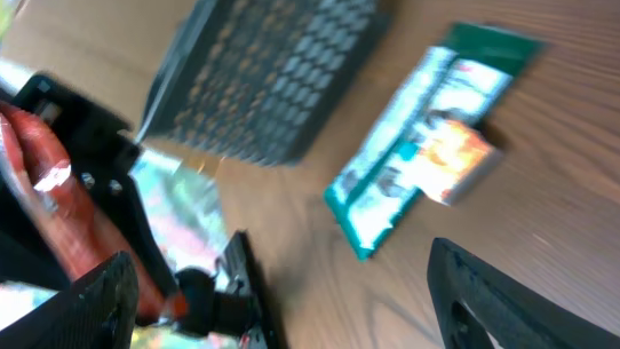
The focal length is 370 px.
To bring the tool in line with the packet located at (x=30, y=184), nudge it left.
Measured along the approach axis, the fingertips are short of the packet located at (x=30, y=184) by 51 millimetres.
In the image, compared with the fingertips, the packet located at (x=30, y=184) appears higher.
